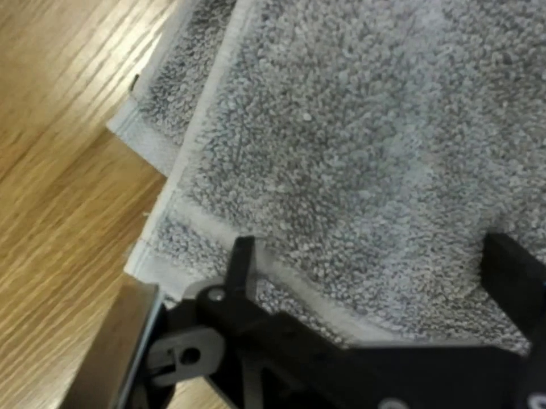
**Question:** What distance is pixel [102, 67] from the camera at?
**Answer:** 177 millimeters

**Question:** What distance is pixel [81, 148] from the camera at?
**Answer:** 188 millimeters

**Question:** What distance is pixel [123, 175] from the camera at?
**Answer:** 190 millimeters

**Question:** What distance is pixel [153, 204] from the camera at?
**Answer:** 193 millimeters

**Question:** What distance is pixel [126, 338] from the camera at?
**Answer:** 97 millimeters

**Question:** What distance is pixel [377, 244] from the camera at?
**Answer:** 165 millimeters

